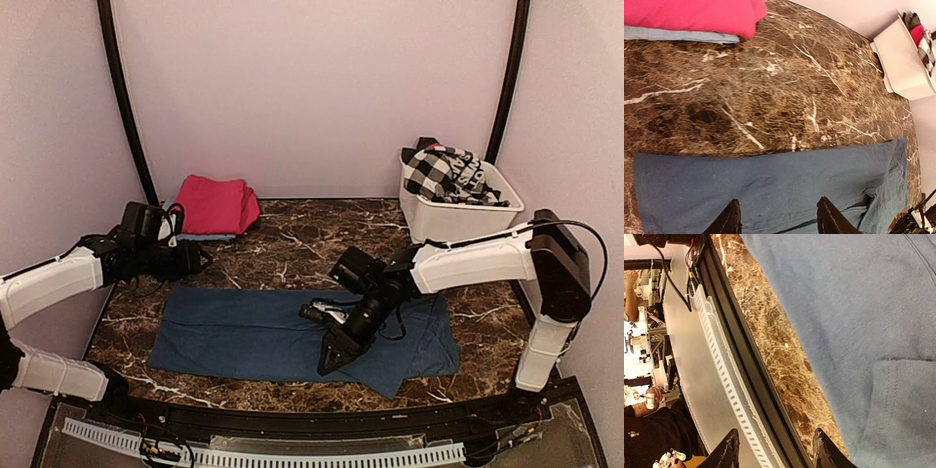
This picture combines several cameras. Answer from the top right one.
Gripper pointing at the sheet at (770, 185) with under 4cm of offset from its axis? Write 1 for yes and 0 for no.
0

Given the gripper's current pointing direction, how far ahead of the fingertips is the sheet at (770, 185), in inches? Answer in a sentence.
The approach depth from the fingertips to the sheet at (770, 185) is about 4.3in.

